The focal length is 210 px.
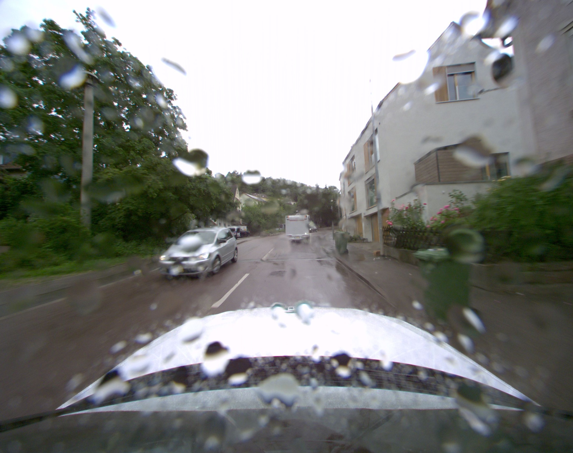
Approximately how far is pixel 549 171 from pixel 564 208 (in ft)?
3.32

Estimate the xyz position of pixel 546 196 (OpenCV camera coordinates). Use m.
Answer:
(5.14, -0.57, 4.31)

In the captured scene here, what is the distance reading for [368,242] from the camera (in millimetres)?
15822

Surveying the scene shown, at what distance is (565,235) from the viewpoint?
4.14 metres

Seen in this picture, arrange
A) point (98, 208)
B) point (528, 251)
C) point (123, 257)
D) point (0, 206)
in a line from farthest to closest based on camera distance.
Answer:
point (0, 206)
point (98, 208)
point (123, 257)
point (528, 251)

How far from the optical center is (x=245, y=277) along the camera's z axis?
6698 millimetres

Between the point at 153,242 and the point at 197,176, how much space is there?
471 cm

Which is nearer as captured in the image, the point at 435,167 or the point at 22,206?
the point at 435,167

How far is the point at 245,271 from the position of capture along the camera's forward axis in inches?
291

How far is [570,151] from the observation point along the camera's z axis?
4416 millimetres

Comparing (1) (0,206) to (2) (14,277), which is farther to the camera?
(1) (0,206)

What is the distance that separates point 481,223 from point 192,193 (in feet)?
41.3

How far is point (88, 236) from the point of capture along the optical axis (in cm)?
1016

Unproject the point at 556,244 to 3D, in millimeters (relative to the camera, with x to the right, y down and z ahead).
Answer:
(5311, 379, 4277)

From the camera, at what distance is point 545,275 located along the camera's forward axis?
4275 millimetres

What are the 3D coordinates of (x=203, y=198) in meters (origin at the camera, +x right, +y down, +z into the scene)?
(-5.42, -1.67, 13.35)

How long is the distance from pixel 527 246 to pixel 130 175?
15660mm

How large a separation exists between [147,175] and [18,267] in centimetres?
609

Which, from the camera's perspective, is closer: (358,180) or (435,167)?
(435,167)

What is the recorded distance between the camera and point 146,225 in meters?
12.2

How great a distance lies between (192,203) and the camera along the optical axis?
1227 cm

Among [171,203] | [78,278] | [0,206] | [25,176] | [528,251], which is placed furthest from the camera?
[25,176]

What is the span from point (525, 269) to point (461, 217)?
63.9 inches
